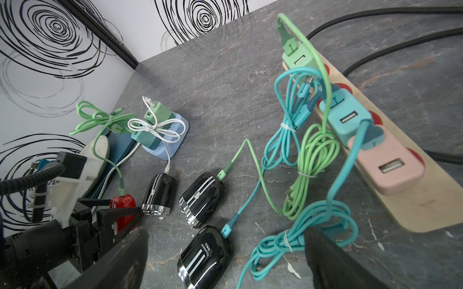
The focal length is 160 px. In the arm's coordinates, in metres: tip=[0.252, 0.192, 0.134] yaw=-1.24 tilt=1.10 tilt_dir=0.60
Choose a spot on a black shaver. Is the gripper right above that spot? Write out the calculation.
Black shaver: at (203, 197)
Going straight down, the gripper lands at: (271, 244)
Gap right in the picture ≈ -0.087 m
Gap up in the picture ≈ 0.054 m
Picture right, in the arm's axes = (cos(yaw), sin(yaw)) = (cos(-1.24), sin(-1.24)) = (0.325, -0.946)
Picture up, in the arm's axes = (-sin(yaw), cos(yaw)) = (0.946, 0.325)
Move = gap right × picture right + gap up × picture up = -0.087 × (0.325, -0.946) + 0.054 × (0.946, 0.325) = (0.023, 0.100) m
Target = tip + move = (0.252, 0.192) + (0.023, 0.100) = (0.275, 0.292) m
Length of the move = √(0.023² + 0.100²) = 0.103 m
Lined up (within 0.02 m)? 0.103 ≥ 0.02, so no
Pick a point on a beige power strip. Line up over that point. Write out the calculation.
Beige power strip: at (410, 207)
Going straight down, the gripper lands at: (271, 244)
Gap right in the picture ≈ 0.118 m
Gap up in the picture ≈ 0.022 m
Picture right, in the arm's axes = (cos(yaw), sin(yaw)) = (cos(-1.24), sin(-1.24)) = (0.325, -0.946)
Picture up, in the arm's axes = (-sin(yaw), cos(yaw)) = (0.946, 0.325)
Move = gap right × picture right + gap up × picture up = 0.118 × (0.325, -0.946) + 0.022 × (0.946, 0.325) = (0.059, -0.104) m
Target = tip + move = (0.252, 0.192) + (0.059, -0.104) = (0.311, 0.088) m
Length of the move = √(0.059² + (-0.104)²) = 0.120 m
Lined up before the move (within 0.02 m)? 0.120 ≥ 0.02, so no
